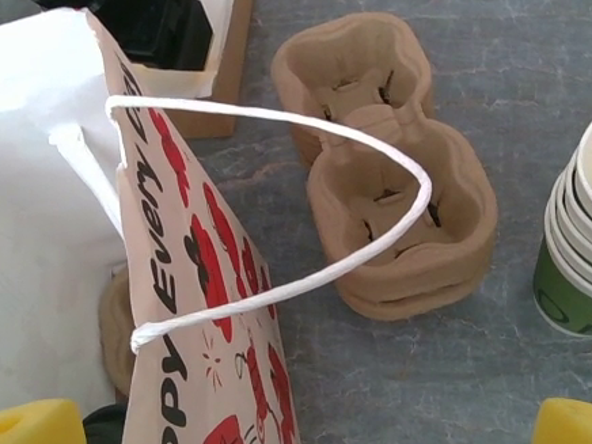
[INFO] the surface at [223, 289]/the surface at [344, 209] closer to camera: the surface at [223, 289]
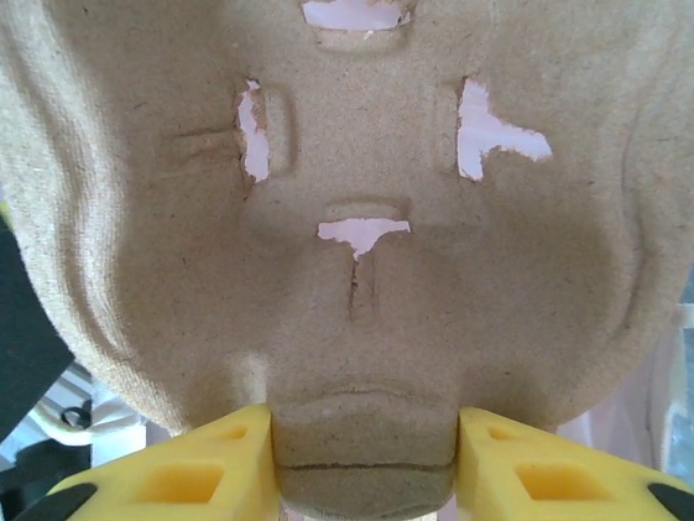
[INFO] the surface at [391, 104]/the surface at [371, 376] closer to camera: the surface at [371, 376]
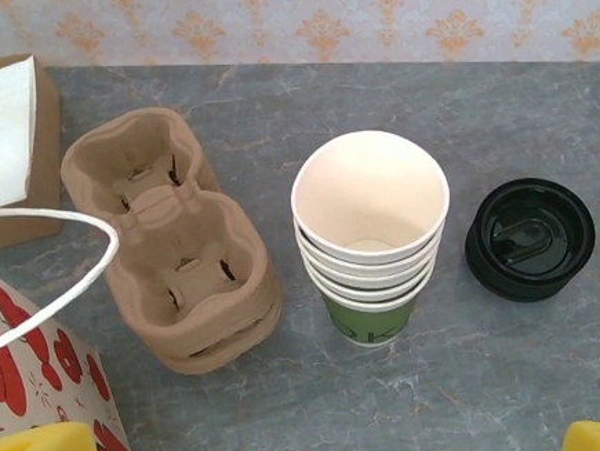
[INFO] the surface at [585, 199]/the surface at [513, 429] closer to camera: the surface at [513, 429]
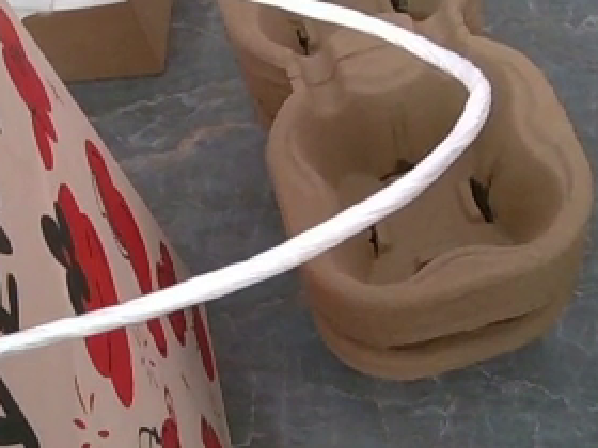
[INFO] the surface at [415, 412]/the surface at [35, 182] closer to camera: the surface at [35, 182]
